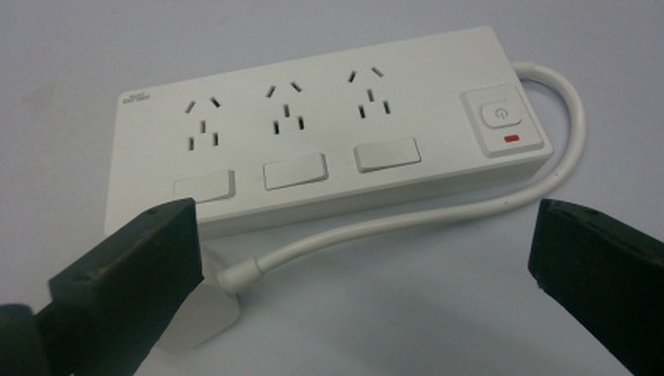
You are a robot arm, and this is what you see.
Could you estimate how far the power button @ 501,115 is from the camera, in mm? The camera is 162 millimetres from the power button @ 501,115.
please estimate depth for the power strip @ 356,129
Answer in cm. Depth: 16.8 centimetres.
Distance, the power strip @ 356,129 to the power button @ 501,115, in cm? Estimated: 7.0 centimetres.
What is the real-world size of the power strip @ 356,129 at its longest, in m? About 0.208 metres.
